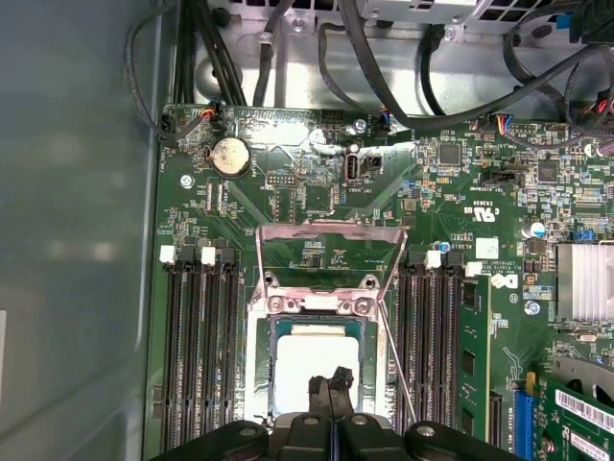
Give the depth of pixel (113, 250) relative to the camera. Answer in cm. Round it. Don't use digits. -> seventeen centimetres
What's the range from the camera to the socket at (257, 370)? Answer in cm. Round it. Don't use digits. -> twenty-one centimetres
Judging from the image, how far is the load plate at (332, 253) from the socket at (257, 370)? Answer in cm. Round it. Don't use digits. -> eight centimetres
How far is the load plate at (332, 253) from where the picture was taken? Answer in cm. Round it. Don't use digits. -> twenty-one centimetres
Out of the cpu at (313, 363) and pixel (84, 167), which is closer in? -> pixel (84, 167)
